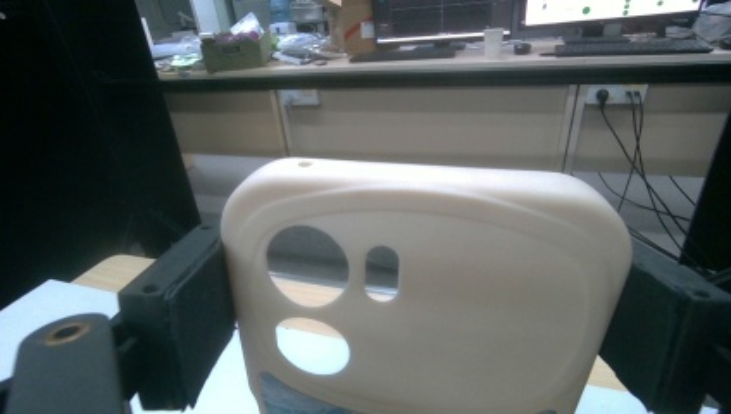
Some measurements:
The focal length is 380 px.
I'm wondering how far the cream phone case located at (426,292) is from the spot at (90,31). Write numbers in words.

One thousand five hundred twenty-seven millimetres

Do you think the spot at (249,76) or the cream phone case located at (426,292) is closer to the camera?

The cream phone case located at (426,292)

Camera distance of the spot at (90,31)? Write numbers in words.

One thousand one hundred eighty-one millimetres

